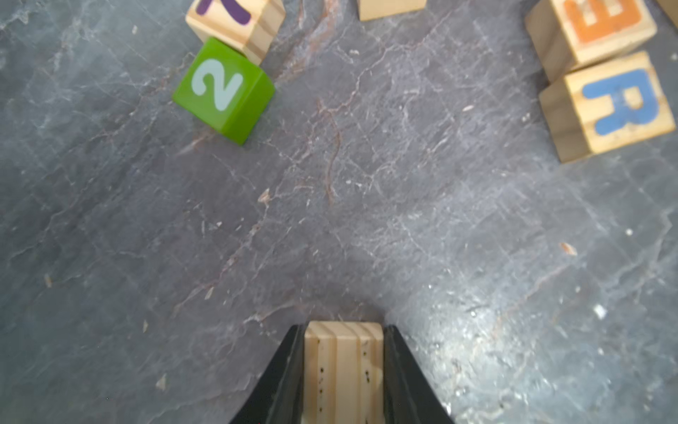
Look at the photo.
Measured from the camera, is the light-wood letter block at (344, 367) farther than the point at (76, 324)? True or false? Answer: false
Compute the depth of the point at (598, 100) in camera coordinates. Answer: 8.6 centimeters
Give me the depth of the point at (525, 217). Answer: 9.9 centimeters
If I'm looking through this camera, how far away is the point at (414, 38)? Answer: 10.7 centimeters
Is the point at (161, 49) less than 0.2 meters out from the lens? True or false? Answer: true
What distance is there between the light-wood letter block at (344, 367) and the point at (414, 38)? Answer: 13.0 centimeters
